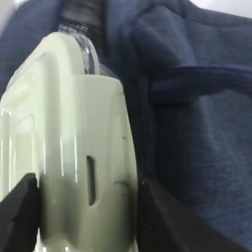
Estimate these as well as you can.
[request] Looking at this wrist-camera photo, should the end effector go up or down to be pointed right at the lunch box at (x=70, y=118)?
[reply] up
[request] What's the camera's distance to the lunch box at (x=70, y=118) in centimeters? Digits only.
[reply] 10
